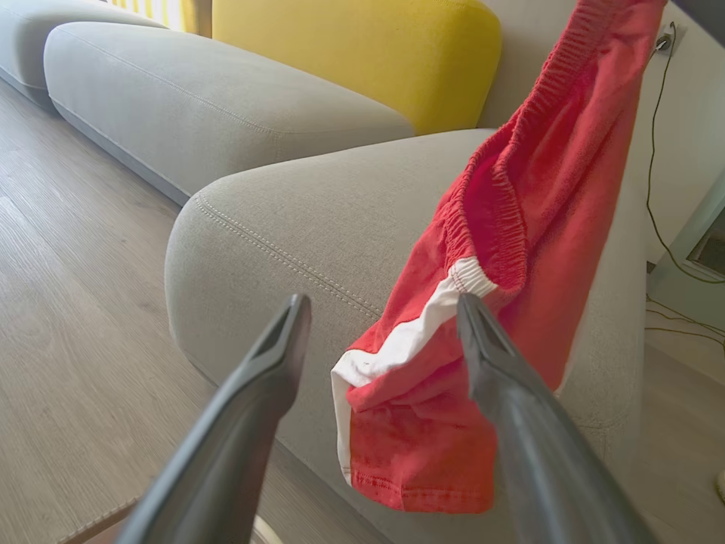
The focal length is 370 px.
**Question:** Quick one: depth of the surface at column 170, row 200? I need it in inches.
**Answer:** It's about 43.8 inches away.

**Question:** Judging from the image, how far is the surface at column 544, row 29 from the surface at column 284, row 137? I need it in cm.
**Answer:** Estimated: 93.4 centimetres.

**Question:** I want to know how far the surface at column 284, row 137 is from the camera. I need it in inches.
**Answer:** That's 29.6 inches.

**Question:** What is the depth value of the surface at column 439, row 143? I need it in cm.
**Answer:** The surface at column 439, row 143 sits about 75.4 centimetres away.

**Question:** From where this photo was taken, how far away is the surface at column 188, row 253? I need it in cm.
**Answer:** Looks like 46.5 centimetres.

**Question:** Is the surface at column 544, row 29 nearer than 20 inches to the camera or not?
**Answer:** no

